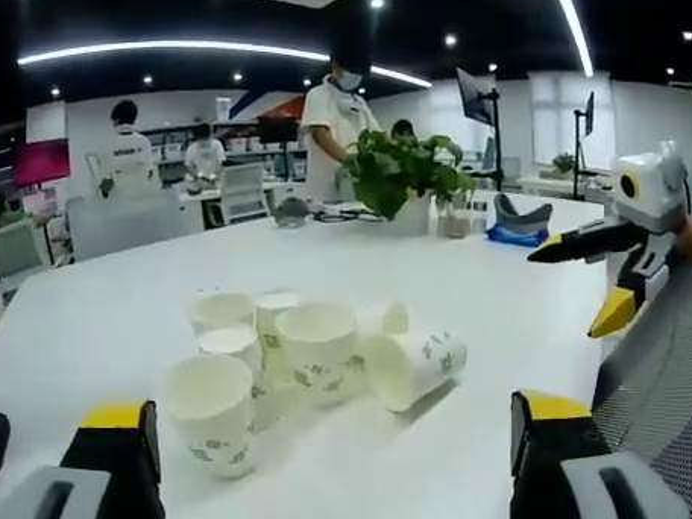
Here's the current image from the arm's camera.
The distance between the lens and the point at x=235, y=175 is 294 cm.
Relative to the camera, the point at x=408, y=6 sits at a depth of 302 cm.
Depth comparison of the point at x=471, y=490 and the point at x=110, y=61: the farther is the point at x=110, y=61.
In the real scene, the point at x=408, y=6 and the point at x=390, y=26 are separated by 59 cm, point to point.
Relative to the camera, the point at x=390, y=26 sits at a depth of 358 cm.
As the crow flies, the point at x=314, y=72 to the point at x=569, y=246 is 629 cm.
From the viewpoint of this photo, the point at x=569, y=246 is 29 cm away.
